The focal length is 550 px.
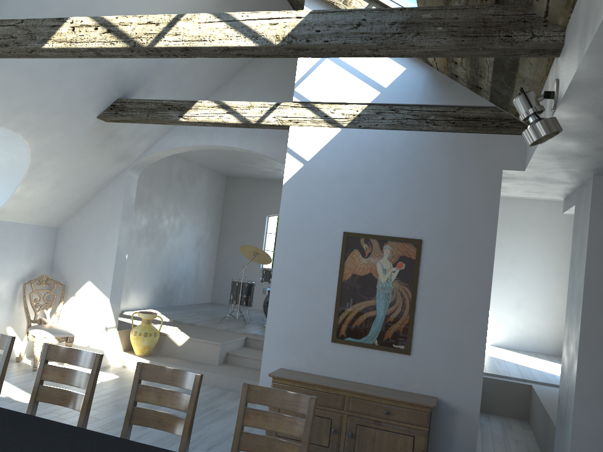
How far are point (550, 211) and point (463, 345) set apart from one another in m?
6.89

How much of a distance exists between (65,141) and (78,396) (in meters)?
3.58

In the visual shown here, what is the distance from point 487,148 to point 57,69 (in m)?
4.12

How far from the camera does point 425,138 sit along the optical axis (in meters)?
5.07

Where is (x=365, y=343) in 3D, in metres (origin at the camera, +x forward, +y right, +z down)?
(5.05, 0.59, 1.09)

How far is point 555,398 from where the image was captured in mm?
6575

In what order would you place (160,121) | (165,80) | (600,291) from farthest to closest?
1. (165,80)
2. (160,121)
3. (600,291)

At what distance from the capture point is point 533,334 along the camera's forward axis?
415 inches

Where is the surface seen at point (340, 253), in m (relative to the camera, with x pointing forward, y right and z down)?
(5.21, 0.37, 0.26)

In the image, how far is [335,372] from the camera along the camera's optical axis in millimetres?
5124

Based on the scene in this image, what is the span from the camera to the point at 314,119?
213 inches

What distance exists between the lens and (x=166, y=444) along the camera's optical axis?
488cm

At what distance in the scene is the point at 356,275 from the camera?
5.14m

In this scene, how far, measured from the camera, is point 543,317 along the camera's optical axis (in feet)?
34.5

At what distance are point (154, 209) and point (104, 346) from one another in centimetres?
327

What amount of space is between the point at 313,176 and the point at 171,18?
2.15m

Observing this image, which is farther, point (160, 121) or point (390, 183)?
point (160, 121)

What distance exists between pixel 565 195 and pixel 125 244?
5578 millimetres

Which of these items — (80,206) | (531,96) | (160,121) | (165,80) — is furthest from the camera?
(80,206)

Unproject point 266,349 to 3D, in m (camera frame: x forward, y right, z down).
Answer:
(5.34, -0.34, 1.20)

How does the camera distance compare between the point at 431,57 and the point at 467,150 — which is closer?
the point at 431,57

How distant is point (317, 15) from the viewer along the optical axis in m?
3.37

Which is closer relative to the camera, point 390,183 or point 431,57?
point 431,57
